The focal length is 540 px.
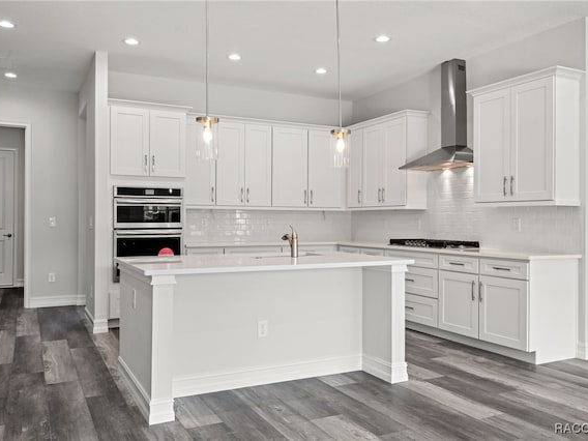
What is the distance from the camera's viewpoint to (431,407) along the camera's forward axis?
3.23 m

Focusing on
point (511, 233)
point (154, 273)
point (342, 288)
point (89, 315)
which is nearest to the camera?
point (154, 273)

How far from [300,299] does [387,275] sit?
2.10 feet

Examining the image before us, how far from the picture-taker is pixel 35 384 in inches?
147

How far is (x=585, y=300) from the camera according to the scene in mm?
4422

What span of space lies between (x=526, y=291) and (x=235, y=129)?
12.6 feet

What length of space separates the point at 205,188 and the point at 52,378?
3007 mm

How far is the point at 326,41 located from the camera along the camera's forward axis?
516 cm

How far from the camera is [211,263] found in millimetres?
3383

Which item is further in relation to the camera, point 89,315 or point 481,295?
point 89,315

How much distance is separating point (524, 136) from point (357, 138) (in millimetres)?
2643

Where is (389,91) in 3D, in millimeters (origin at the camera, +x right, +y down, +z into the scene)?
(1221, -1642, 6869)

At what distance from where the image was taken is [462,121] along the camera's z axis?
556 centimetres

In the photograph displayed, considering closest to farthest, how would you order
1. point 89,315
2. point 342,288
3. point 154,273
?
point 154,273
point 342,288
point 89,315

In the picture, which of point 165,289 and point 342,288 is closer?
point 165,289

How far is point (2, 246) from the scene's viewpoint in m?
8.97

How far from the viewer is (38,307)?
274 inches

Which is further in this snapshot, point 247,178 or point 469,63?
point 247,178

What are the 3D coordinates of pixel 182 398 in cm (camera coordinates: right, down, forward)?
(-70, 112, 343)

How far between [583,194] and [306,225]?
3.72 metres

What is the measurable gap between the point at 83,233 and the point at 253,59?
3353 mm

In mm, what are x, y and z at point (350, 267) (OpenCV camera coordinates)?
(412, 344, 3939)

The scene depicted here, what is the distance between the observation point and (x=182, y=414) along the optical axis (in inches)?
123
